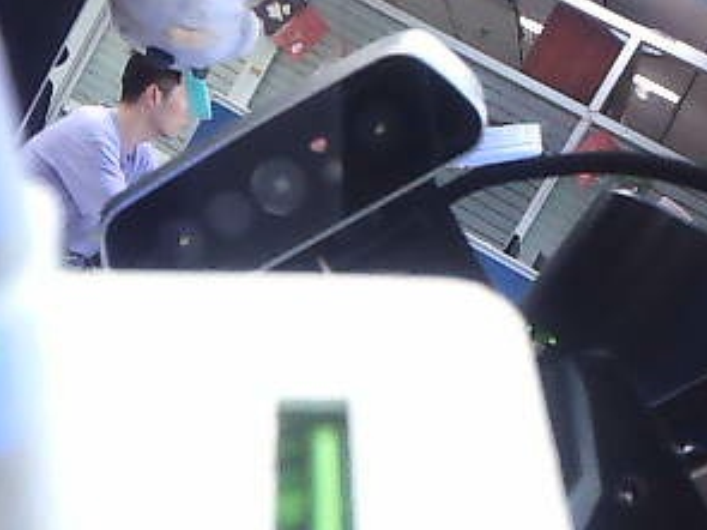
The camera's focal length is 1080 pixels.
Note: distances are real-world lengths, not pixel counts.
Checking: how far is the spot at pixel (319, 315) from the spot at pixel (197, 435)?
1.3 centimetres
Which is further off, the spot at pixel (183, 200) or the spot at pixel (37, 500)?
the spot at pixel (183, 200)
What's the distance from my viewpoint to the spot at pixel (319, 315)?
7.6 centimetres
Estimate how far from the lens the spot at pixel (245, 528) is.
6.2 centimetres
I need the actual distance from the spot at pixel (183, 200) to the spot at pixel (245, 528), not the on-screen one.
14.2 centimetres
